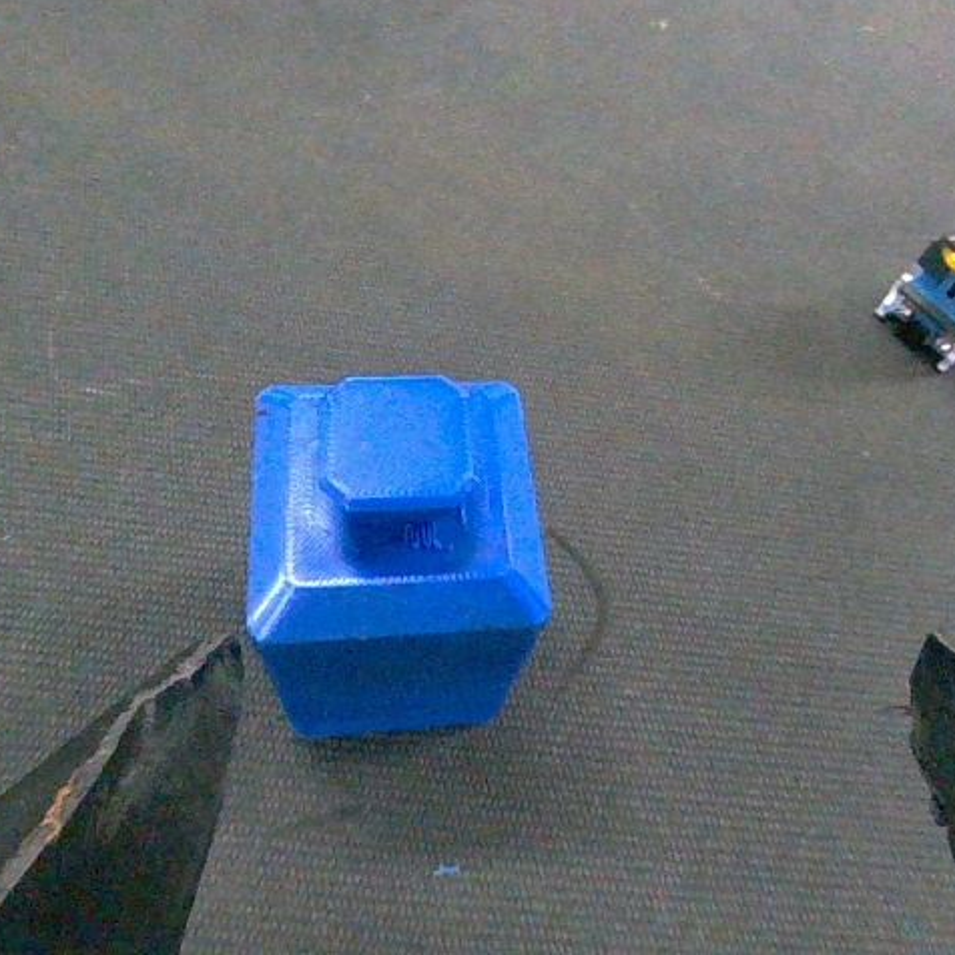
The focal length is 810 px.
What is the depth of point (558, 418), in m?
0.235
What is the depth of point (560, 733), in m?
0.188
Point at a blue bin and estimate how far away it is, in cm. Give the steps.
Position in the image: (396, 574)
Endpoints: (248, 565), (542, 540)
Span in pixels = sqrt((542 - 248)**2 + (565 - 540)**2) = 295 px
Actual span ~ 4.6 cm
Depth = focal length * actual span / span in pixels = 810 * 4.6 / 295 = 12.6 cm
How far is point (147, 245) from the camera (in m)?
0.248
